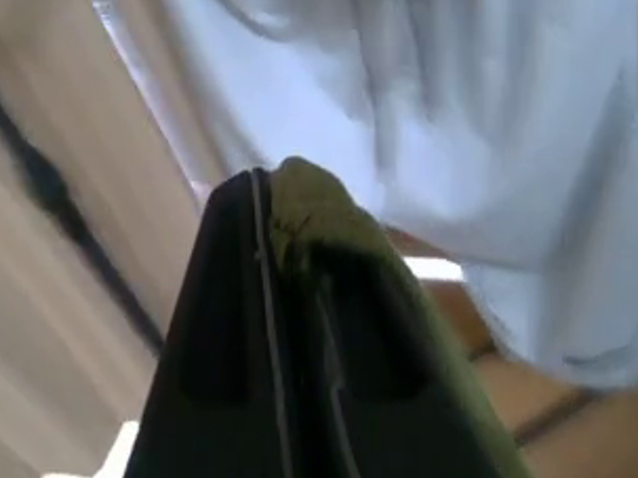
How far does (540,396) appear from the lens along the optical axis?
45.18 inches

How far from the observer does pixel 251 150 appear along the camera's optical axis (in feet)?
2.006

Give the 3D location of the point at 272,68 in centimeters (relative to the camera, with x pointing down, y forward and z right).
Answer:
(-14.1, 56.1, -3.9)

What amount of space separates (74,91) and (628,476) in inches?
36.31

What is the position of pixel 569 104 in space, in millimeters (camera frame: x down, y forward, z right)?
(-95, 503, 171)

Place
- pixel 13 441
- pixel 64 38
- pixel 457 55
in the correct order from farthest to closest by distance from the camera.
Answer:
pixel 13 441 → pixel 64 38 → pixel 457 55

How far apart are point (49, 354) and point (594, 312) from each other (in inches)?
27.93

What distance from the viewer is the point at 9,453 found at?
1.053 meters

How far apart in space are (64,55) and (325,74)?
305 mm

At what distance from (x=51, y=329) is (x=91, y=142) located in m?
0.310

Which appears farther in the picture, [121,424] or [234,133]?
[121,424]

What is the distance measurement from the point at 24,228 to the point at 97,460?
563 millimetres

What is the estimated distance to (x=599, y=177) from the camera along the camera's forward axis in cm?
60.2

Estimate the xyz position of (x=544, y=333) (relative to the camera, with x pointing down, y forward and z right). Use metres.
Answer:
(0.108, 0.837, 0.255)

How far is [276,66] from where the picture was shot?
55.9 centimetres

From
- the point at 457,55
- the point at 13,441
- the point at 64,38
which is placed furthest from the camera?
the point at 13,441

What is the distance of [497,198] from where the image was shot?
59.1cm

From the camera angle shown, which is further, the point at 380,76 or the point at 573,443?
the point at 573,443

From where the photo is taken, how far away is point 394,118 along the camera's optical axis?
577 mm

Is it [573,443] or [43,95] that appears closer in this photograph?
[43,95]

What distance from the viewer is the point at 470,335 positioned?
1245 mm

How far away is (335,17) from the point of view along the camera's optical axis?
52.9 centimetres

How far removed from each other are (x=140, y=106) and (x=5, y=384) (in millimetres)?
484
